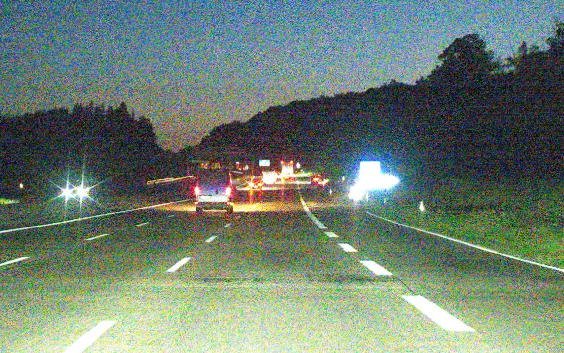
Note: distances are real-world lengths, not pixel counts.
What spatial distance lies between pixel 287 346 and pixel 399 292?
28.7 feet

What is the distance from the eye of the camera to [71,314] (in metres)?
20.7

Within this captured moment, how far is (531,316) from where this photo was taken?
67.5 ft

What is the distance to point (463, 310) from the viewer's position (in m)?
21.5

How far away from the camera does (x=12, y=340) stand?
17.0m

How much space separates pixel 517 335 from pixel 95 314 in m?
5.55

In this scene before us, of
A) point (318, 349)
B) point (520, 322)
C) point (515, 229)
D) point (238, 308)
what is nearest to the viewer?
point (318, 349)

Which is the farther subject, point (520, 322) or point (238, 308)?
point (238, 308)

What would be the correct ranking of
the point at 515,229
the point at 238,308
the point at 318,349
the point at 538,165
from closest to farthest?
the point at 318,349, the point at 238,308, the point at 515,229, the point at 538,165

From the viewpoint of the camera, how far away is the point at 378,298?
23.9m

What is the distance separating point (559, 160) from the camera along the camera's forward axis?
2476 inches

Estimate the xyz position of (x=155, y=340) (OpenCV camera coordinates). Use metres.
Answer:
(-1.30, 1.67, 17.27)

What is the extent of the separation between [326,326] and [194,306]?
11.6 ft

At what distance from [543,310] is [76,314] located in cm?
601

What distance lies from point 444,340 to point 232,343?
2.20 m

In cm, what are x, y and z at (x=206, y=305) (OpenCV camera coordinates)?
(-101, 170, 2222)

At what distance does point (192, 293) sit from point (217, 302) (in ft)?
5.05

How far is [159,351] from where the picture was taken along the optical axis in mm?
15992

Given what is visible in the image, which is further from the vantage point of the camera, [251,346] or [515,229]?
[515,229]

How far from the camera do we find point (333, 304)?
2247 centimetres

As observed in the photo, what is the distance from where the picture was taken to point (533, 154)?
6569 centimetres

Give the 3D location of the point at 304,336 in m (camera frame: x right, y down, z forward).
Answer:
(0.23, 1.67, 17.70)

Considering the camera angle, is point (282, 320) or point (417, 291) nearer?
point (282, 320)
